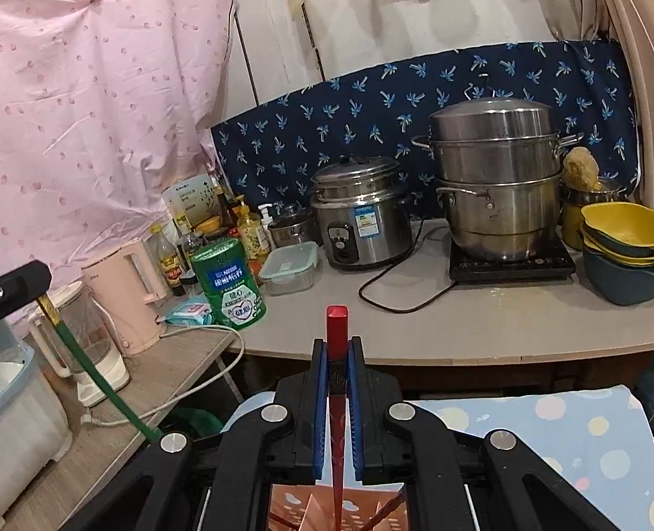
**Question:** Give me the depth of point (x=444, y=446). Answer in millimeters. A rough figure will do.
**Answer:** 60 millimeters

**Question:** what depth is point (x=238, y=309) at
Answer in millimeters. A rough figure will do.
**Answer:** 705 millimeters

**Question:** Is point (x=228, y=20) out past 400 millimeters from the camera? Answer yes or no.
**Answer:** yes

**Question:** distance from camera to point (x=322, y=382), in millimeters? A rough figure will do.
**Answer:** 94 millimeters

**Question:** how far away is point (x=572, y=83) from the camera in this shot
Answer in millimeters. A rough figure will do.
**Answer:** 610 millimeters

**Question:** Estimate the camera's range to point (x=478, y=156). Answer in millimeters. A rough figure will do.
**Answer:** 531 millimeters

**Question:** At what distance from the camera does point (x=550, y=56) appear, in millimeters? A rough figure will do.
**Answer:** 613 millimeters

